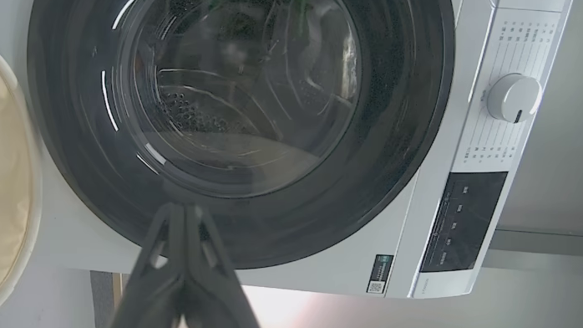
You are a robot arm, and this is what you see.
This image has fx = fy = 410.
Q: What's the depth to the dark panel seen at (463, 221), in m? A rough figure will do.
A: 0.58 metres
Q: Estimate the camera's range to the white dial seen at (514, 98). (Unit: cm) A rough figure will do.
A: 51 centimetres
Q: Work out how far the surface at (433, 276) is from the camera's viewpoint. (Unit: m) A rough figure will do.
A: 0.61 metres
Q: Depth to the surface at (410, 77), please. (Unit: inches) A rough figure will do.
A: 19 inches
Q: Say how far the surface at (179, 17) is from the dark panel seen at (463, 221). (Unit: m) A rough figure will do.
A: 0.44 metres
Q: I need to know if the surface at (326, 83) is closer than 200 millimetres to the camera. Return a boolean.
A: False
